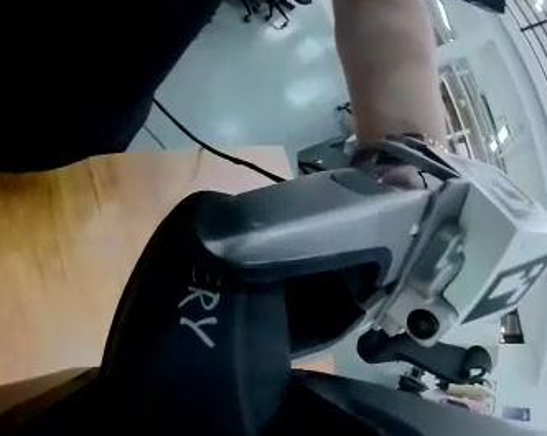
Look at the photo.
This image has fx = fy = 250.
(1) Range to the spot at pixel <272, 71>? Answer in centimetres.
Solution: 269.0
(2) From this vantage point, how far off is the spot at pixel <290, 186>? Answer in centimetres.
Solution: 9.9
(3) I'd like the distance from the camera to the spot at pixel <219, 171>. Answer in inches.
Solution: 19.8
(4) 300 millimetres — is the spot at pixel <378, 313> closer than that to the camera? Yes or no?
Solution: Yes.
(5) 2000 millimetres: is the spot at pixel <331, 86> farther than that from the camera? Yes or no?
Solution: Yes.
